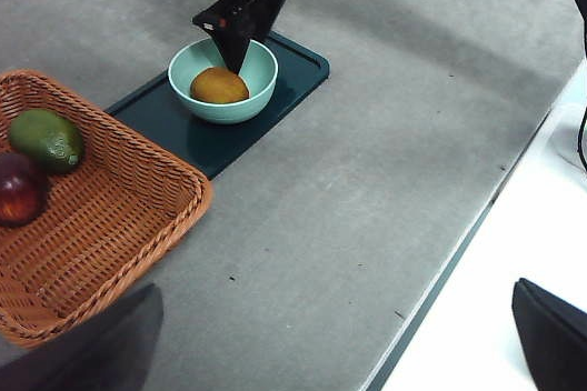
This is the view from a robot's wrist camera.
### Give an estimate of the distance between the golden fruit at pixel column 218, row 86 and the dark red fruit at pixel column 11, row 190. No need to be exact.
9 inches

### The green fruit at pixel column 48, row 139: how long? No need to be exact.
3 inches

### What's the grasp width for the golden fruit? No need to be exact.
2 inches

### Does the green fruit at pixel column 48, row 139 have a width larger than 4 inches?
No

